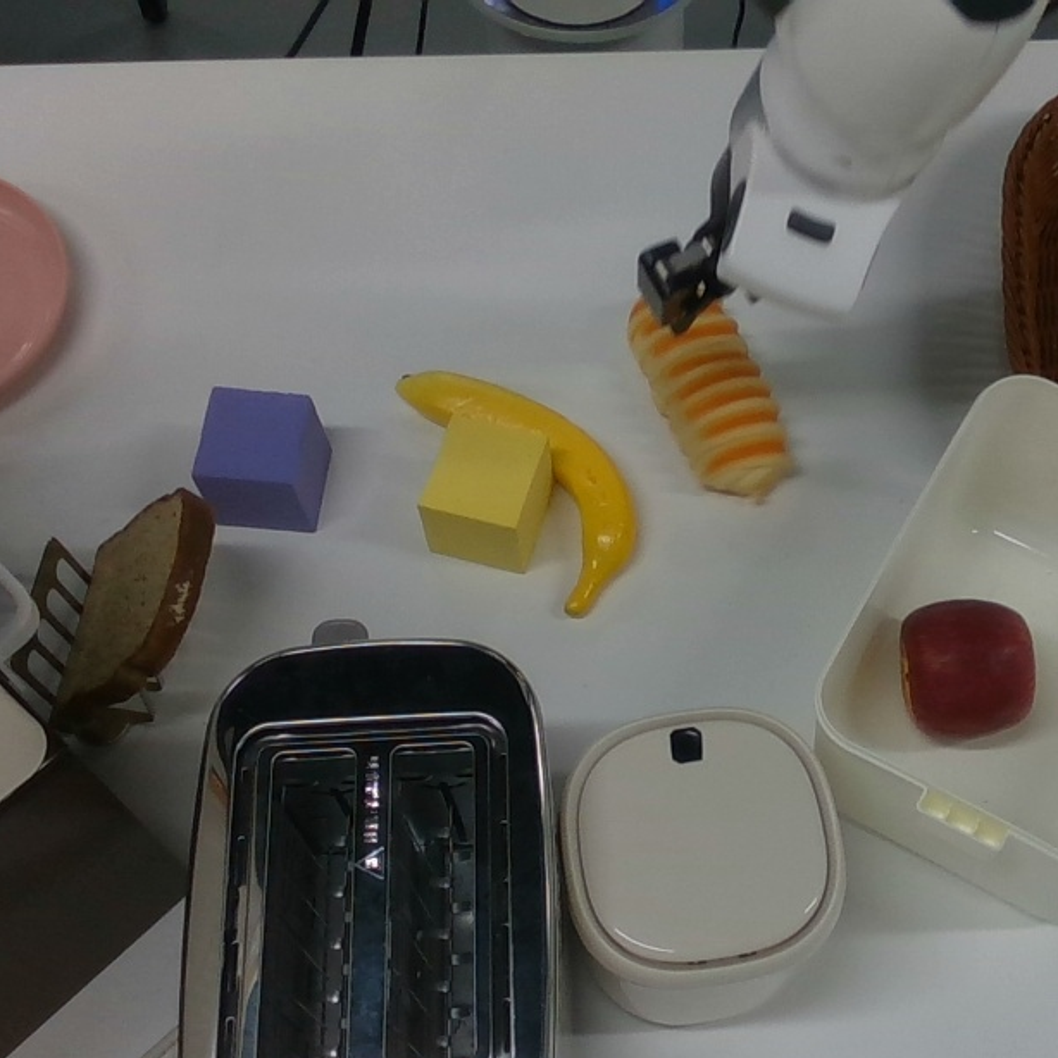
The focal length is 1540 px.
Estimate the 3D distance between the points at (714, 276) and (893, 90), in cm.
23.4
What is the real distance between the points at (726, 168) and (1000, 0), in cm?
20.0
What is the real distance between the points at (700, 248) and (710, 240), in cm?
0.7
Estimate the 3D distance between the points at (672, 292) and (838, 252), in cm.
12.4
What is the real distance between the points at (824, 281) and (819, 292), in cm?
0.5
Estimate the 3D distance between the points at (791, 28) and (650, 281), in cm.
18.5
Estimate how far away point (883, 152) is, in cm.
65.3
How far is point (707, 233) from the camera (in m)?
0.777
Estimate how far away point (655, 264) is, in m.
0.781
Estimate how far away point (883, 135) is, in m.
0.633
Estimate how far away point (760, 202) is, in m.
0.677
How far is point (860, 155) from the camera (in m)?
0.655
